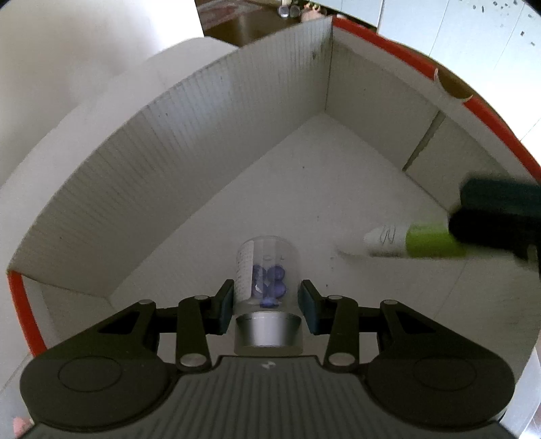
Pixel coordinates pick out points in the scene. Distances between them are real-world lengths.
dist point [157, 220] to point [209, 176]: 2.0 inches
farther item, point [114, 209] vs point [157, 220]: point [157, 220]
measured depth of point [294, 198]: 7.7 inches
